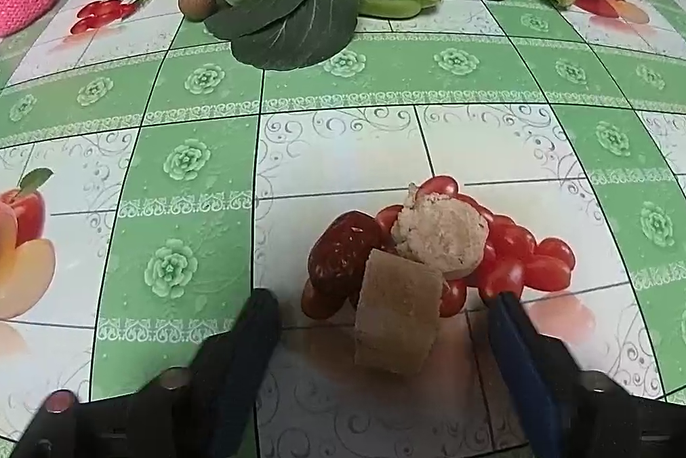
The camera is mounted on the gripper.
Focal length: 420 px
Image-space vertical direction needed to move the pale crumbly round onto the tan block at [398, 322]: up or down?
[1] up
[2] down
[2]
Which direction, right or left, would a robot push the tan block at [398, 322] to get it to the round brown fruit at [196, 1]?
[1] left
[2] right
[1]
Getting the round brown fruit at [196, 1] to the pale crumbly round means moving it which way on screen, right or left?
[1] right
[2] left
[1]
